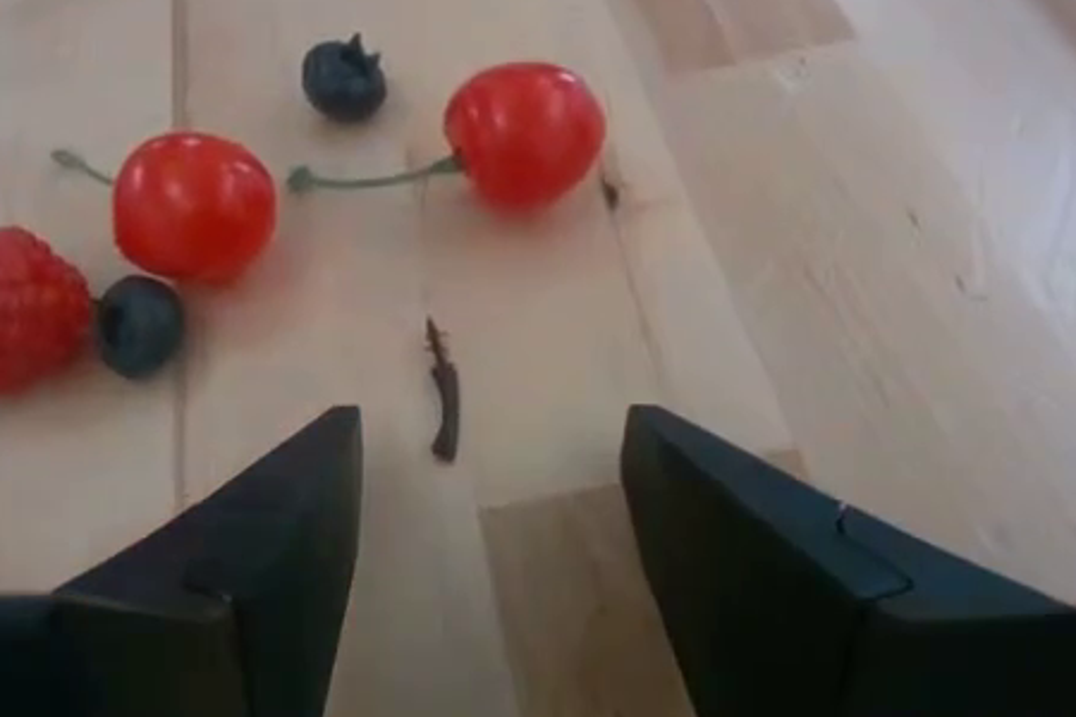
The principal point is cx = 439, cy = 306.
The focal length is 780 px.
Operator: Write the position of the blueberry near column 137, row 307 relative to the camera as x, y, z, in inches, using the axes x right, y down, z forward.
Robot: [-1.8, 0.0, 4.7]
